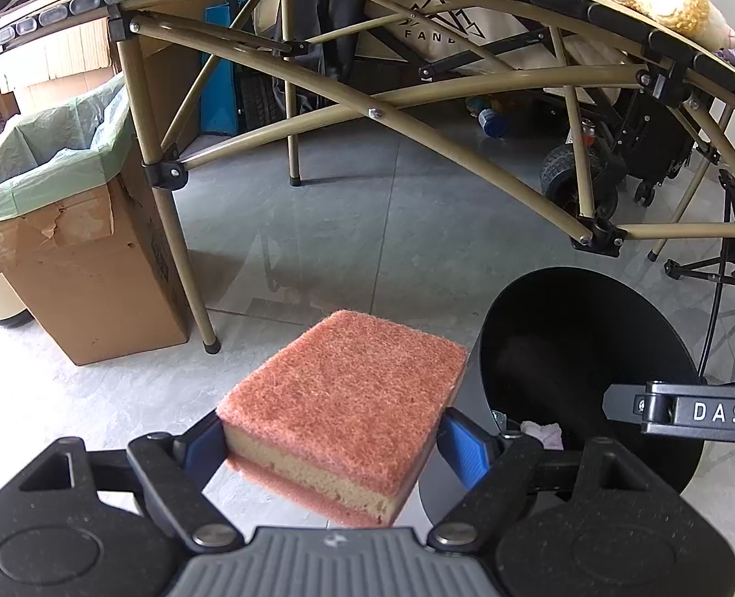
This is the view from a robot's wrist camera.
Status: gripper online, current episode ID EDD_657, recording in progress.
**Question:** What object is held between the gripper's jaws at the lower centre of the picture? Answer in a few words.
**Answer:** A reddish scouring sponge

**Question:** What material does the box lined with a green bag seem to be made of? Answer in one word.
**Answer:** Cardboard

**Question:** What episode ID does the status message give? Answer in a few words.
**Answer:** EDD_657

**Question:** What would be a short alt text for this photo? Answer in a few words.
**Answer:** Gripper holding a sponge near a bin

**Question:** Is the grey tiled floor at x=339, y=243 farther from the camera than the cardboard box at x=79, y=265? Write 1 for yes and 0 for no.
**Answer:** 1

